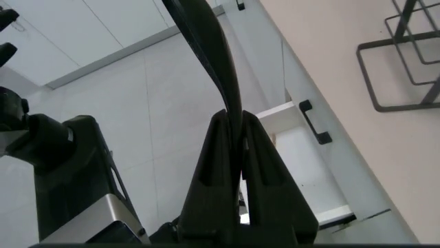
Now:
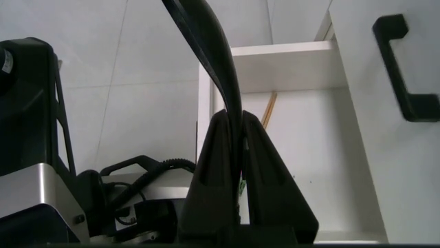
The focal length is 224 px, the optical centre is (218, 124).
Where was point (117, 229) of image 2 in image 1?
out of view
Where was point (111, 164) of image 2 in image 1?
[171, 219]
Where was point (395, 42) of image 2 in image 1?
[307, 112]
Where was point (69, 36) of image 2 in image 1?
[111, 130]
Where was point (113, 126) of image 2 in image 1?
[164, 189]
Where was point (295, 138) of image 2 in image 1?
[295, 161]
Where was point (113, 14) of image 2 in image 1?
[140, 104]
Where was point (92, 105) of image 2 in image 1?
[143, 177]
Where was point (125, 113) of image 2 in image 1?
[170, 176]
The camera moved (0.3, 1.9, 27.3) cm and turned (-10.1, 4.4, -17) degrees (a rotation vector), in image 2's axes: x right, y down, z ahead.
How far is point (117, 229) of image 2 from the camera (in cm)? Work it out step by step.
Match in image 1: out of view, so can't triangulate
Depth by eye: about 62.0 cm
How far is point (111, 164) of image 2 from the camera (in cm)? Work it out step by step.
Match in image 1: (171, 219)
Lens distortion: small
With the camera's turn undone = (171, 219) rotated by (10.1, -4.4, 17) degrees = (136, 158)
Parallax in x = 136 - 111 = 25 px
Pixels from centre = 136 - 218 = -82 px
Depth = (focal length * move right - pixels from centre * move ahead) / parallax = (224 * 0.3 - (-82) * 27.3) / 25 = (67.2 - (-2238.6)) / 25 = 2305.8 / 25 = 92.2 cm
